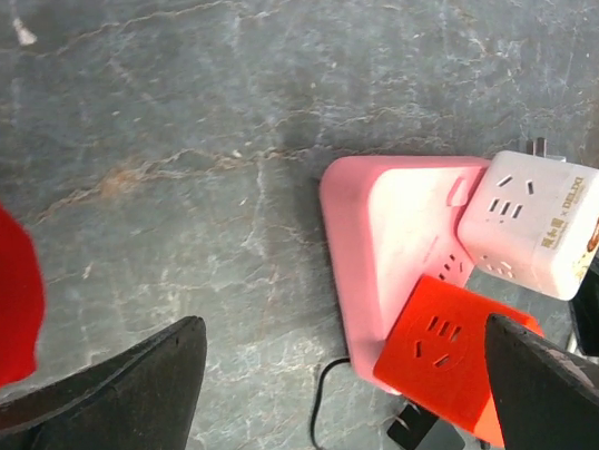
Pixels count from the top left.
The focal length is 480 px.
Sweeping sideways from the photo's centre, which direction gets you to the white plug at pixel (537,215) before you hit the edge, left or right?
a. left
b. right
b

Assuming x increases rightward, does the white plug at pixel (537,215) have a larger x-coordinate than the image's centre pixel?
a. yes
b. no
a

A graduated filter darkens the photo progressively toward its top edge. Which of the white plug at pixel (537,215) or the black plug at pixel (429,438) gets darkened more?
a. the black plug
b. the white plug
b

